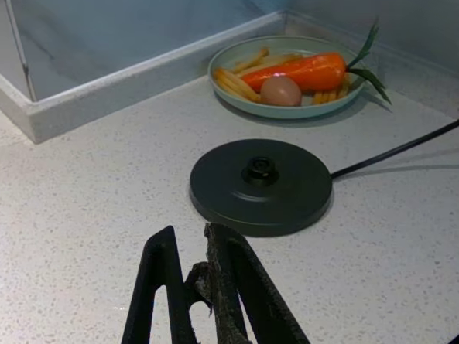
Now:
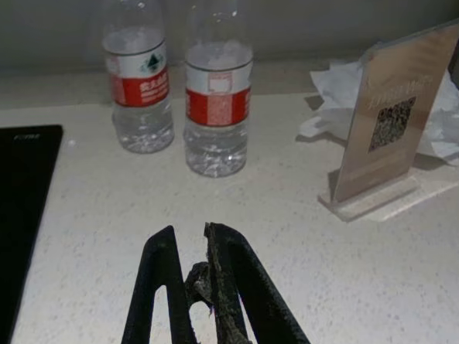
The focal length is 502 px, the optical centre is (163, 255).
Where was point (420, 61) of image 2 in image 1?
out of view
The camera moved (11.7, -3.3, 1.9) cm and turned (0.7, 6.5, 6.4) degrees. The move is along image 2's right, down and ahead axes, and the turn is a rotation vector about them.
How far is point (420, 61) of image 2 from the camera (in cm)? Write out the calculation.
Same point in image 1: out of view, so can't triangulate
Depth by eye ≈ 40.3 cm
